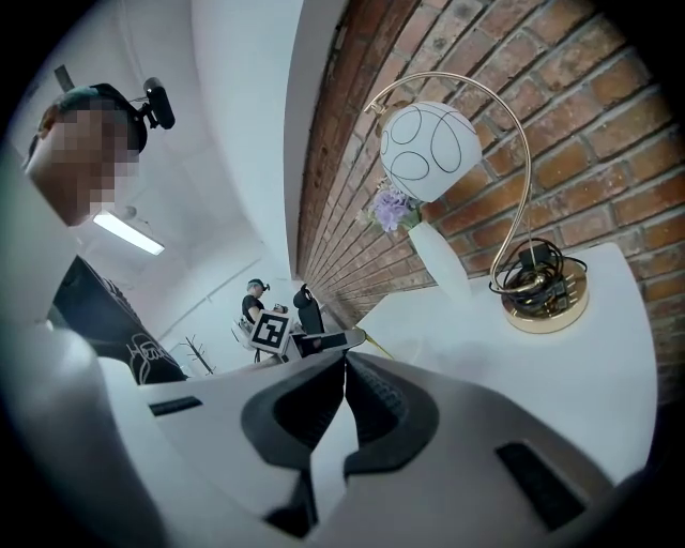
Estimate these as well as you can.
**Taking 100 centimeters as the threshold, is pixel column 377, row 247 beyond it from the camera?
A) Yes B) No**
B)

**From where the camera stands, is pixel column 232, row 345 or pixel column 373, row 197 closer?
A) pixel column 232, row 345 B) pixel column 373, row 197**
B)

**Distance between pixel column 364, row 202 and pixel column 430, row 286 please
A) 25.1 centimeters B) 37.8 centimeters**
B)

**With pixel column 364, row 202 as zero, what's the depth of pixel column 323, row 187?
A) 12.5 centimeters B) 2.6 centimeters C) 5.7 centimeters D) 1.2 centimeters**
A)

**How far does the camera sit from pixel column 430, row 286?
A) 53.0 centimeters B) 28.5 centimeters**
A)

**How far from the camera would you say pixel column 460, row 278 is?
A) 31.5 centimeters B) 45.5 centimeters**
A)

